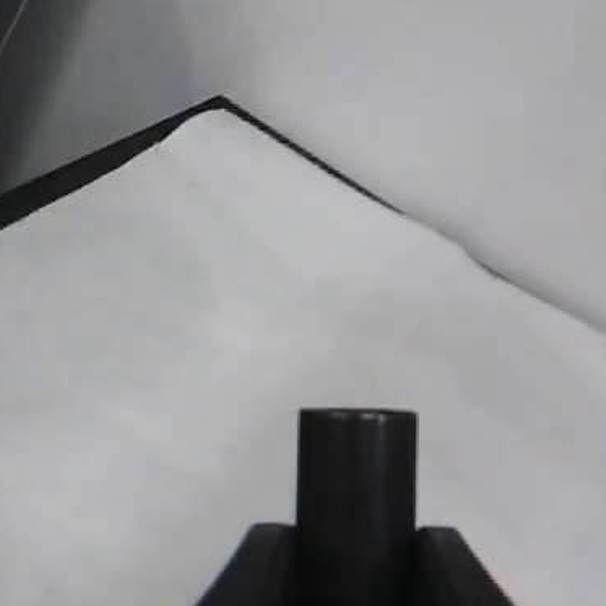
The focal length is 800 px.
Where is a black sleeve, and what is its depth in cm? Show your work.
Pixel: (358, 463)
Endpoints: (296, 532), (415, 534)
Apparent size = √((415 - 296)² + (534 - 532)²) = 119 px
Physical size ≈ 1.7 cm
Distance from the camera = focal length × physical size / apparent size = 800 × 1.7 / 119 = 11.4 cm
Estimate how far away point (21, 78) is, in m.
0.89
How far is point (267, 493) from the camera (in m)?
0.50
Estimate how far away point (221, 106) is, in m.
0.78
